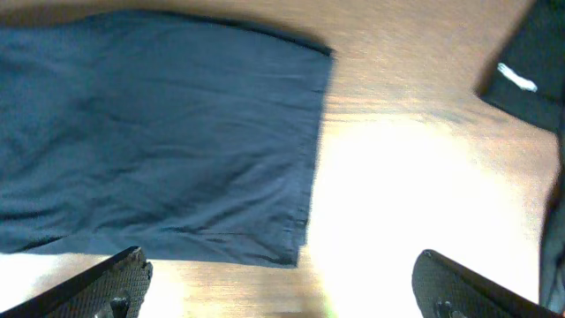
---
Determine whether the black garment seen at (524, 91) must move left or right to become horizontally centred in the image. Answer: left
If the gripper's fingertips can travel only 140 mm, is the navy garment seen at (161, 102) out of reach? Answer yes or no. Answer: yes
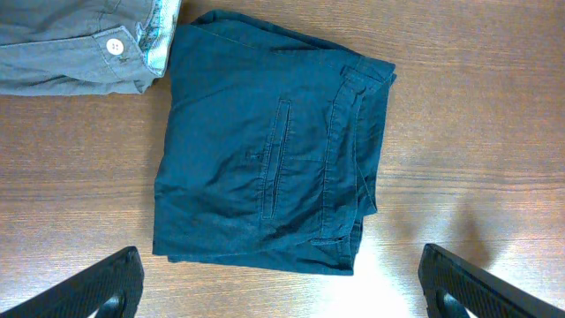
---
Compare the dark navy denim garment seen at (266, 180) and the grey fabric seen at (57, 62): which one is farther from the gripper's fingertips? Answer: the grey fabric
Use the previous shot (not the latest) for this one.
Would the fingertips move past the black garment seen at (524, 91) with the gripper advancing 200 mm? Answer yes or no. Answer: no
